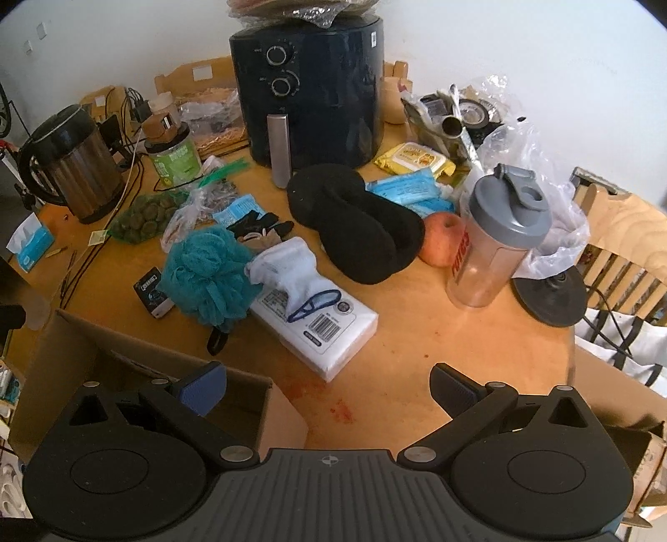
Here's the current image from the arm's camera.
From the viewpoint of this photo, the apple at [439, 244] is 398 mm away.
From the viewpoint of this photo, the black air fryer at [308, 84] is 397 mm away.
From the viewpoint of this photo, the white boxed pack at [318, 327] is 337 mm away.
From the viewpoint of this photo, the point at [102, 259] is 487 mm away.
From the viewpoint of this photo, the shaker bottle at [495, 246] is 280 mm away.
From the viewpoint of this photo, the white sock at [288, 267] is 322 mm away.
